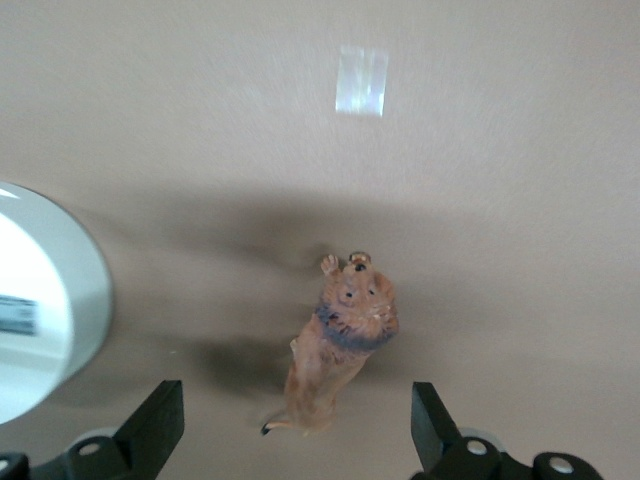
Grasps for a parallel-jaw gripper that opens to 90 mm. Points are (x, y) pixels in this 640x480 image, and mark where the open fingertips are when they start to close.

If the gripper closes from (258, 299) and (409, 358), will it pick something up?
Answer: Yes

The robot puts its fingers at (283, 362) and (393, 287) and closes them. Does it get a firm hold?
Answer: No

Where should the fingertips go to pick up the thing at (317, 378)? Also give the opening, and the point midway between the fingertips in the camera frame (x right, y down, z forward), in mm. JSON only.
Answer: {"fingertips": [[277, 329], [379, 364]], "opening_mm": 49, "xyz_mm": [3, 45, 171]}

